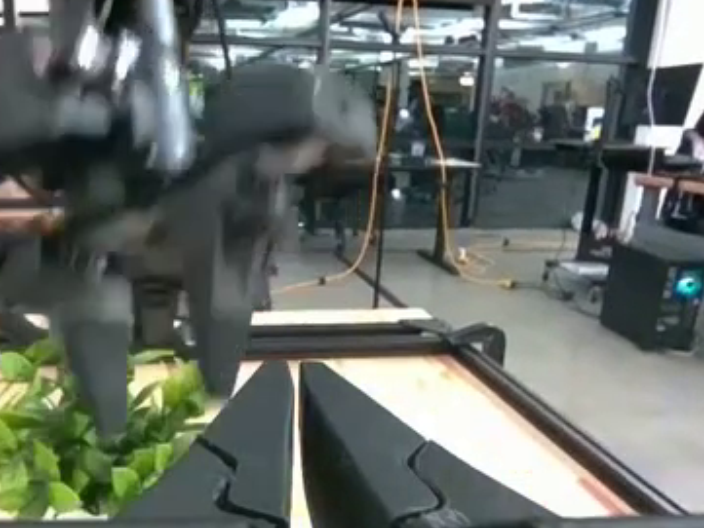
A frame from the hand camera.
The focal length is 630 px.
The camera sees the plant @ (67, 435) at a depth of 0.33 meters.
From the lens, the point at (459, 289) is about 4.26 meters away.
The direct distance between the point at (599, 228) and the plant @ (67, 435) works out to 4.51 meters.
